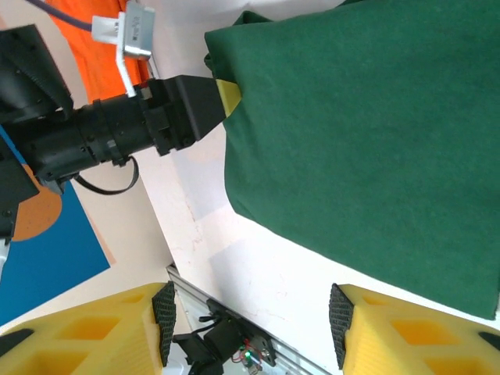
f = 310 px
Relative to the end effector, the green fabric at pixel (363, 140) falls on the right.
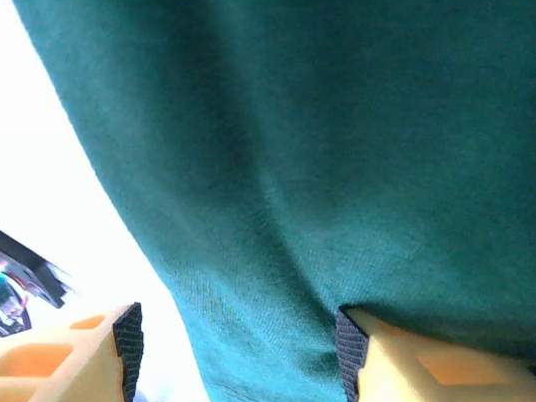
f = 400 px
Relative to the end effector, the green fabric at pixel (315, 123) falls on the right.
